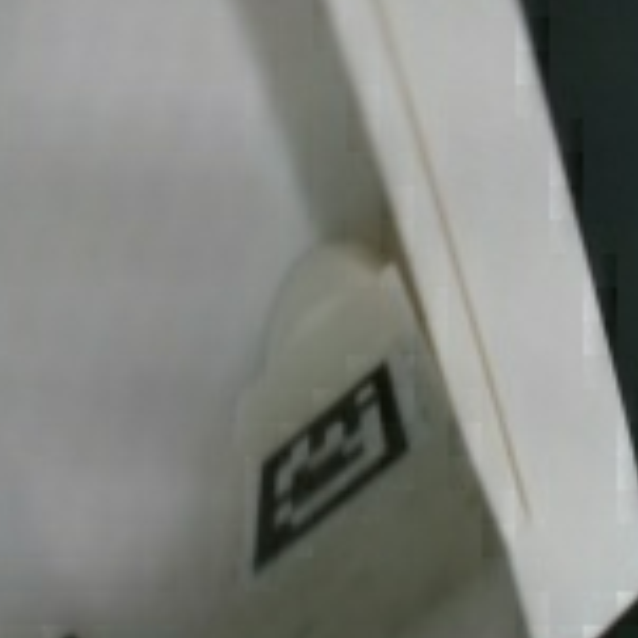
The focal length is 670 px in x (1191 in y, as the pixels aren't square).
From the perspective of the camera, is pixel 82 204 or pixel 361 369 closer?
pixel 361 369

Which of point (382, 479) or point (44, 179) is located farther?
point (44, 179)

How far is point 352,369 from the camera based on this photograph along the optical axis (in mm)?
103

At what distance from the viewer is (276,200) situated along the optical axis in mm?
147

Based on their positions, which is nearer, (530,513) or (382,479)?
(382,479)

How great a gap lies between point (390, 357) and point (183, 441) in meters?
0.068

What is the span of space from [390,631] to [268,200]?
0.292 feet

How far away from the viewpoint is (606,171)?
0.151m

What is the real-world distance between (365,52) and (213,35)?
39 mm

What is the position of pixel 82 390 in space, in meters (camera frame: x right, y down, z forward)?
(-0.053, 0.009, 0.150)

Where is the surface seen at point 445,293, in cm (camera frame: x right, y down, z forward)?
(2.4, -0.3, 12.4)

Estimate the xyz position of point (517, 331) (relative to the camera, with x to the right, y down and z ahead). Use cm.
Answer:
(3.7, 0.1, 12.6)

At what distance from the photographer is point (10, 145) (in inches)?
5.59

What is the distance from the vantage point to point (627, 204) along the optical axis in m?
0.153

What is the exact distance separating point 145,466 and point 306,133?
0.186 ft

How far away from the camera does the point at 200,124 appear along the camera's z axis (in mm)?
144

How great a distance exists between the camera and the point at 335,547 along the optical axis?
0.257 feet

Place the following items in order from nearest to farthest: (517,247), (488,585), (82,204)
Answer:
(488,585) < (517,247) < (82,204)

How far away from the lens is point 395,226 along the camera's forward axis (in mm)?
124

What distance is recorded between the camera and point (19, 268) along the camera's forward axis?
14.6 cm

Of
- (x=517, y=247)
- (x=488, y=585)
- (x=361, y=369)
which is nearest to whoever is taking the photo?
(x=488, y=585)

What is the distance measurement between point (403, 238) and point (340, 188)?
0.090 feet

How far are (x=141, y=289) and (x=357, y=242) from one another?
0.048m
